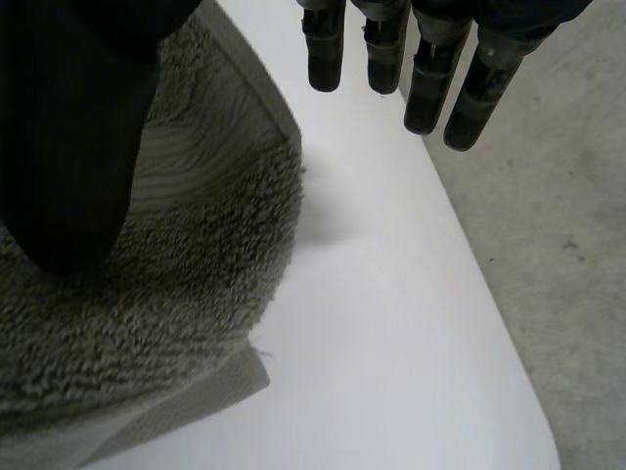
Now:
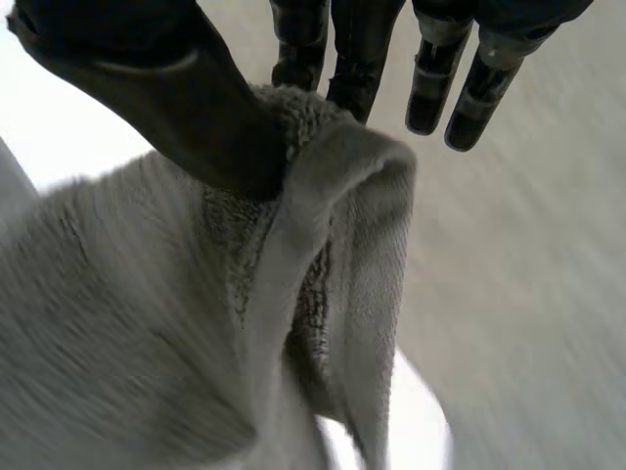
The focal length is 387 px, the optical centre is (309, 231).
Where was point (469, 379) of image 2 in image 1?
[610, 441]
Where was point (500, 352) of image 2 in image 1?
out of view
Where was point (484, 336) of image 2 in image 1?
out of view
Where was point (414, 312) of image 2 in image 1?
[556, 334]
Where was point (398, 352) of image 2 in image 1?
[520, 376]
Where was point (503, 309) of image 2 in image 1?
out of view
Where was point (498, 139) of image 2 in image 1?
out of view
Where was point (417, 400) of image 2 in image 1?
[539, 446]
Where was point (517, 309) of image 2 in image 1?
out of view
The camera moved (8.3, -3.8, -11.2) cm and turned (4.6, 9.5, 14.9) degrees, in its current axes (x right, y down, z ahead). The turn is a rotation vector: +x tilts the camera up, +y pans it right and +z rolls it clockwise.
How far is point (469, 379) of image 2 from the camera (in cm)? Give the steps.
Same point in image 1: (610, 441)
Lens distortion: small
Without the rotation = (610, 441) rotated by (-4.6, -9.5, -14.9) degrees = (569, 384)
Shift in x = 569 − 469 = 100 px
Pixels from centre = 569 − 309 = 260 px
Depth = (focal length × move right − pixels from centre × move ahead) / shift = (387 × 8.3 − 260 × (-11.2)) / 100 = (3212.1 − (-2912)) / 100 = 6124.1 / 100 = 61.2 cm
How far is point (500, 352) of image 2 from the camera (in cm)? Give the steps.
Same point in image 1: out of view, so can't triangulate
Depth by eye ≈ 58.3 cm
